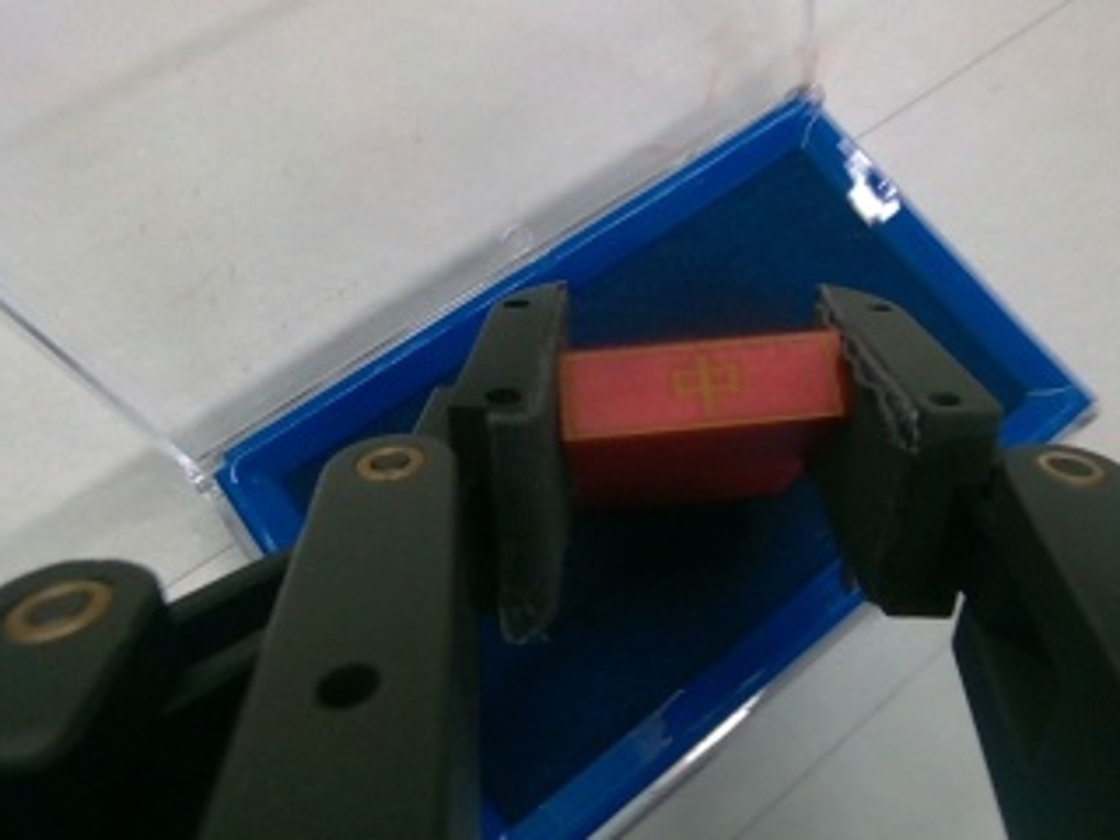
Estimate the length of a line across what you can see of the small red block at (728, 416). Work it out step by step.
True size ≈ 3.1 cm
Edges: (560, 433), (846, 405)
Size in pixels = √((846 - 560)² + (433 - 405)²) = 287 px
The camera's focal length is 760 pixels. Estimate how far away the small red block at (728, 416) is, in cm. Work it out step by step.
Depth = focal length · true size / size in pixels = 760 · 3.1 / 287 = 8.2 cm
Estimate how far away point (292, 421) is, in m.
0.125
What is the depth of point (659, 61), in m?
0.174
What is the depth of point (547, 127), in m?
0.167
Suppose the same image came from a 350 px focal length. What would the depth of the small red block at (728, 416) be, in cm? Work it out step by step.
Depth = focal length · true size / size in pixels = 350 · 3.1 / 287 = 3.8 cm
